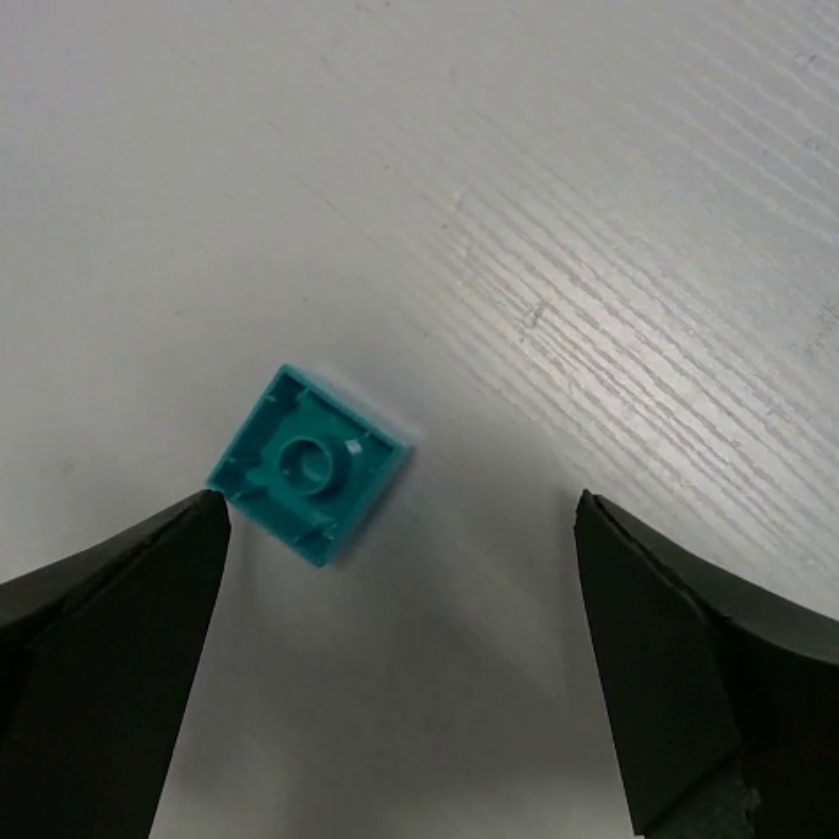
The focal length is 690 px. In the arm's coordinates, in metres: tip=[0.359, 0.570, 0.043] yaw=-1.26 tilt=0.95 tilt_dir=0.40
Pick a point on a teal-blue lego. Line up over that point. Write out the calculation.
Teal-blue lego: at (306, 465)
Spot straight below the gripper: (412, 507)
Offset right in the picture: about -0.020 m
Offset up in the picture: about 0.010 m
Picture right, in the arm's axes = (cos(yaw), sin(yaw)) = (cos(-1.26), sin(-1.26)) = (0.306, -0.952)
Picture up, in the arm's axes = (-sin(yaw), cos(yaw)) = (0.952, 0.306)
Move = offset right * picture right + offset up * picture up = -0.020 * (0.306, -0.952) + 0.010 * (0.952, 0.306) = (0.003, 0.022) m
Goal = tip + move = (0.359, 0.570) + (0.003, 0.022) = (0.362, 0.592) m
Length of the move = sqrt(0.003^2 + 0.022^2) = 0.022 m
Lined up already (within 0.02 m)? 0.022 >= 0.02, so no
